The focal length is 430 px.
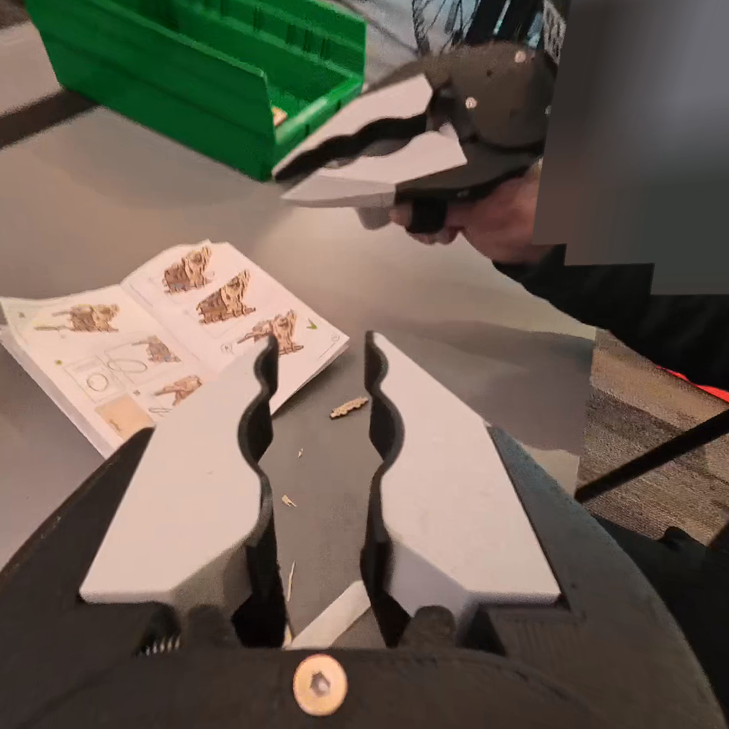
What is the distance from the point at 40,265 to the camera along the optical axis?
0.316m

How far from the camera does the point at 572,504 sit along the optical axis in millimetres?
79

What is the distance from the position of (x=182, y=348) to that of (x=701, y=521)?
1.429 metres

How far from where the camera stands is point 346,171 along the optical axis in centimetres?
24.2

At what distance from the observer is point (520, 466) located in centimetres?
8.7

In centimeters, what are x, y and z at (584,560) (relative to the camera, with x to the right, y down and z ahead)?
(3.3, 3.0, 6.9)

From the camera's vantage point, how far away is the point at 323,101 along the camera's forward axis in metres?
0.475

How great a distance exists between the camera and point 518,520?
75mm

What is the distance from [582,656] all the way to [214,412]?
7.7cm

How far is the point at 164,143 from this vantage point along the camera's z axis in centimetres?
44.8

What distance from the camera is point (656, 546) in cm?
35.9

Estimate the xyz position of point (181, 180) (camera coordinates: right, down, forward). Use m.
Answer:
(-0.183, -0.179, 0.418)

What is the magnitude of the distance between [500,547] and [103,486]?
0.229 ft

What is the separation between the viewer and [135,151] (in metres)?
0.427

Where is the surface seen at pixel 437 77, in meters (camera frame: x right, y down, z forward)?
(0.038, -0.163, 0.260)

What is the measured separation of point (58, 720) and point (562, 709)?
5.4 centimetres

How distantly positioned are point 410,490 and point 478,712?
36 mm
